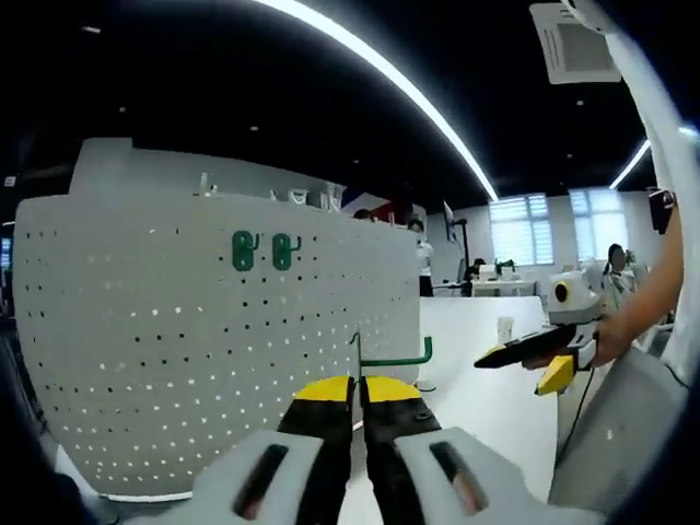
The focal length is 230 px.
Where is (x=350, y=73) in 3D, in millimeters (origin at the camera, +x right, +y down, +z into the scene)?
(-23, -1787, 1593)

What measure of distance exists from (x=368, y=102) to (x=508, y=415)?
8.851 feet

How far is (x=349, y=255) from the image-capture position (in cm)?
35.8

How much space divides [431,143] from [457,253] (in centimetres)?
295.0

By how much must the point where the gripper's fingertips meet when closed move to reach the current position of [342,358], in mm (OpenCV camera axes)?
(-13, 90, 213)

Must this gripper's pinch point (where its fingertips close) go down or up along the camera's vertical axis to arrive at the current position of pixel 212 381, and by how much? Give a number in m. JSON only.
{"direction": "down", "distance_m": 0.073}

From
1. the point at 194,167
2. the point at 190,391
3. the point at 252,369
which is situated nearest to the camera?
the point at 190,391

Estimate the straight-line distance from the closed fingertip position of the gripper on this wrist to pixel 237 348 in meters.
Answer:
0.163

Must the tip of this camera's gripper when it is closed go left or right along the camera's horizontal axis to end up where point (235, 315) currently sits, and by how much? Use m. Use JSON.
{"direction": "left", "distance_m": 0.124}

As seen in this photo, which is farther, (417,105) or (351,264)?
(417,105)

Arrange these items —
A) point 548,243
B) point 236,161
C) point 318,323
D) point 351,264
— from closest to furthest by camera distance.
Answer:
point 318,323 → point 351,264 → point 236,161 → point 548,243

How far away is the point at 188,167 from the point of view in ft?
6.748

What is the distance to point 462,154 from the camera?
9.198 ft

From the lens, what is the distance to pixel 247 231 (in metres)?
0.239

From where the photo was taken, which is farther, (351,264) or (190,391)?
(351,264)

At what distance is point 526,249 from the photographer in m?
4.502

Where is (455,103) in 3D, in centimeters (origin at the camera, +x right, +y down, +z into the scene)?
(119.9, -191.0, 201.0)

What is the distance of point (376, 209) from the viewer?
4561 mm

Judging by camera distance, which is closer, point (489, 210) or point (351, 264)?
point (351, 264)

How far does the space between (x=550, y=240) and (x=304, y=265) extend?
614.6 cm

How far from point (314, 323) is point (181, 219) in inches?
8.28

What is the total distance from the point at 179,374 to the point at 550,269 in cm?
622.0

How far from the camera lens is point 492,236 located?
5074 millimetres

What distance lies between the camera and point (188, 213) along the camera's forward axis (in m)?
0.188

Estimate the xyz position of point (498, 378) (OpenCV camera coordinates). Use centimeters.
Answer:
(36.3, 28.0, 44.5)

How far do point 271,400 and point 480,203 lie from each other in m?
6.343

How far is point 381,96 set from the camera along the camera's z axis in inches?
77.02
